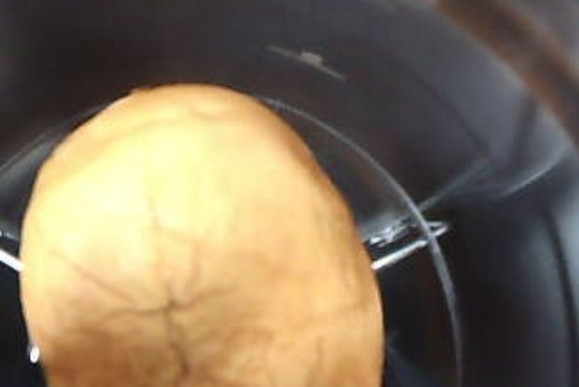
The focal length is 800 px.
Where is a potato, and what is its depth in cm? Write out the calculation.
Position in the image: (209, 346)
Endpoints: (44, 370), (383, 339)
Apparent size = sqrt((383 - 44)^2 + (370 - 339)^2) = 340 px
Actual size ≈ 4.7 cm
Depth = focal length * actual size / apparent size = 800 * 4.7 / 340 = 11.1 cm
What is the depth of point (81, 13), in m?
0.127
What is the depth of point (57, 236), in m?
0.107
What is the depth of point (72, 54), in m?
0.134
